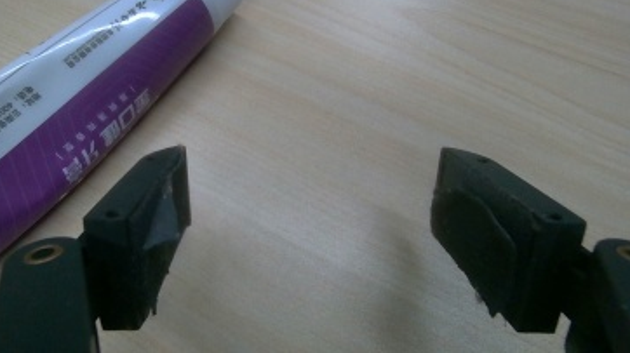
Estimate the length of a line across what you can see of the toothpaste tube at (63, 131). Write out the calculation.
True size ≈ 3.8 cm
Endpoints: (8, 64), (93, 168)
Size in the image = √((93 - 8)² + (168 - 64)²) = 134 px
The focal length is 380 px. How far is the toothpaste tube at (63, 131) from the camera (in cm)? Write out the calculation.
Distance from the camera = focal length · true size / size in the image = 380 · 3.8 / 134 = 10.8 cm
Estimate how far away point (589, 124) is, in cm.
14.0
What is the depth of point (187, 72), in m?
0.148
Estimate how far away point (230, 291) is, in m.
0.110
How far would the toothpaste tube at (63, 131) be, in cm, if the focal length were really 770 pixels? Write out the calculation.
Distance from the camera = focal length · true size / size in the image = 770 · 3.8 / 134 = 21.8 cm
